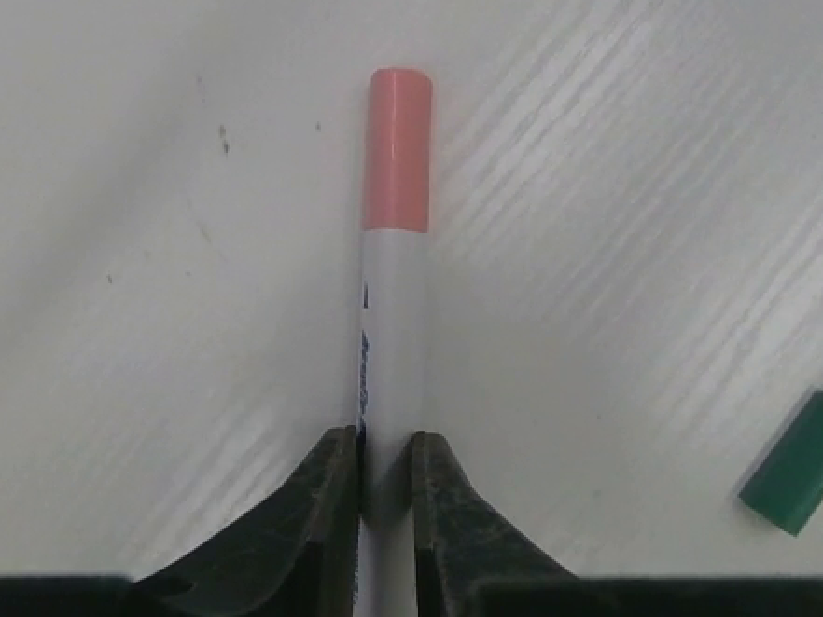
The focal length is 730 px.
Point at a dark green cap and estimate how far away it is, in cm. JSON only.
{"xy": [818, 444], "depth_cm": 14.5}
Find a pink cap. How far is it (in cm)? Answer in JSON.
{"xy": [400, 92], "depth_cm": 13.5}
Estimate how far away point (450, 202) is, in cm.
14.3
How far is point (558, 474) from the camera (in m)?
0.150
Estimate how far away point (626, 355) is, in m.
0.147
